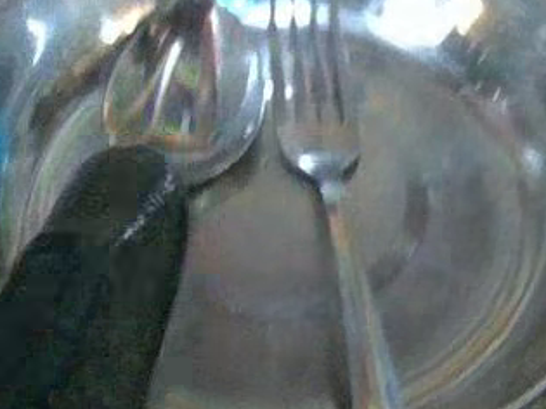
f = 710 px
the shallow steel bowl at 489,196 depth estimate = 17.1 cm
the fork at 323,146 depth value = 17.7 cm
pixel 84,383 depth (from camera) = 6.7 cm
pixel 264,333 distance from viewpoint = 15.4 cm
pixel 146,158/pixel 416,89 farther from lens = Pixel 416,89
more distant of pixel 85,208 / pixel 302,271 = Pixel 302,271
